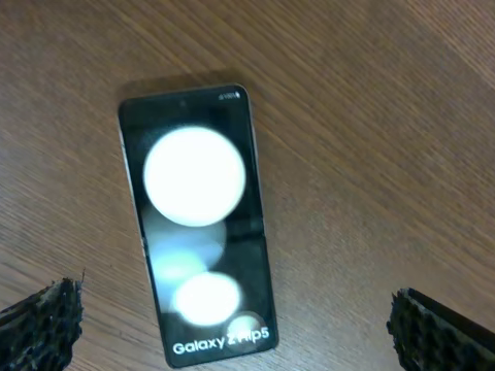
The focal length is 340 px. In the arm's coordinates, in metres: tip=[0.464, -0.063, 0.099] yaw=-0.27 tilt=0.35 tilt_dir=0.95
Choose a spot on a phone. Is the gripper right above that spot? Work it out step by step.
Phone: at (197, 223)
Where the gripper would land: (219, 222)
Error right in the image ≈ -0.013 m
Error up in the image ≈ -0.001 m
Image right, in the arm's axes = (cos(yaw), sin(yaw)) = (cos(-0.27), sin(-0.27)) = (0.964, -0.267)
Image up, in the arm's axes = (-sin(yaw), cos(yaw)) = (0.267, 0.964)
Move = error right × image right + error up × image up = -0.013 × (0.964, -0.267) + (-0.001) × (0.267, 0.964) = (-0.013, 0.003) m
Target = tip + move = (0.464, -0.063) + (-0.013, 0.003) = (0.451, -0.060) m
Length of the move = √((-0.013)² + 0.003²) = 0.013 m
Lined up (within 0.02 m)? 0.013 < 0.02, so yes
